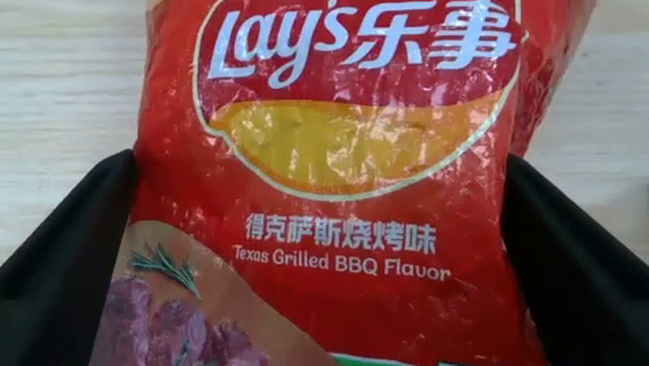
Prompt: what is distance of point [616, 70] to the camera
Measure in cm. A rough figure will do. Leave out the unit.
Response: 21

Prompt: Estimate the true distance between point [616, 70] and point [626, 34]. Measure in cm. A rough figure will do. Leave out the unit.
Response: 2

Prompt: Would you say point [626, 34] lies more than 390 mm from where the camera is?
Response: no

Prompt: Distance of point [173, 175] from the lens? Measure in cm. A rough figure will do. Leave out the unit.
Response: 11

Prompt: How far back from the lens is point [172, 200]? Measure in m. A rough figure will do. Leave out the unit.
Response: 0.11

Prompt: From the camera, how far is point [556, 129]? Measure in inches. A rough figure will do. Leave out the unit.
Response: 8

